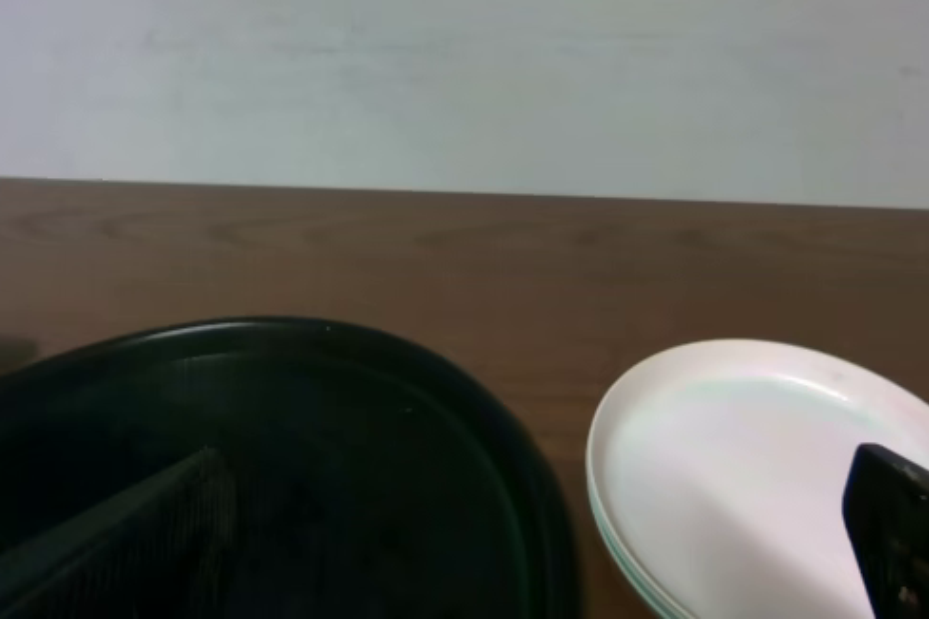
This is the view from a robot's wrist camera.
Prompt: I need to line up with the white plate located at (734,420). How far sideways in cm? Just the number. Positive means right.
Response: 11.0

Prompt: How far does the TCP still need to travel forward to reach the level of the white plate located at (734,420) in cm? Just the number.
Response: 19.9

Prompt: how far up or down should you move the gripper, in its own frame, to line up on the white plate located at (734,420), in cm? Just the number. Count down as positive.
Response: 13.9

